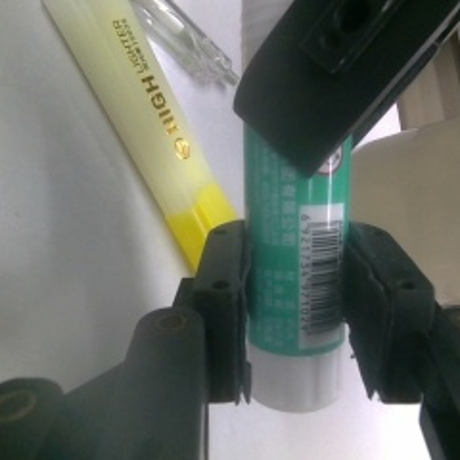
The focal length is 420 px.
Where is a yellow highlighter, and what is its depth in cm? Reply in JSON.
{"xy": [140, 106], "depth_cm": 12.6}
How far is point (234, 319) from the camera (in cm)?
7.2
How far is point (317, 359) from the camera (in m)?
0.093
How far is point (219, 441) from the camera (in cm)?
14.6
